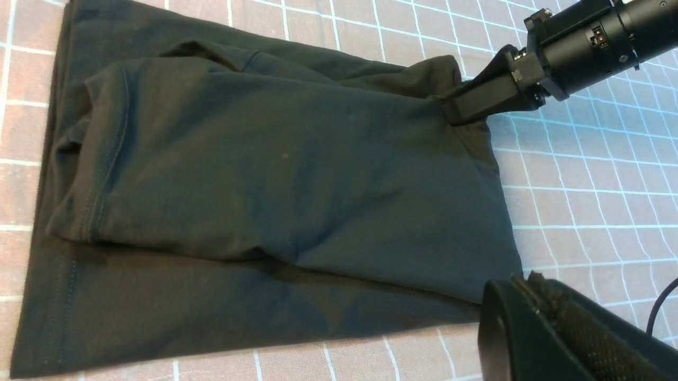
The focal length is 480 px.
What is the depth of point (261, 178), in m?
0.333
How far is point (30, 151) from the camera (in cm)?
28.5
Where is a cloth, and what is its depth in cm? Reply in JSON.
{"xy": [271, 212], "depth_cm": 32.7}
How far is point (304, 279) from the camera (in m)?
0.326
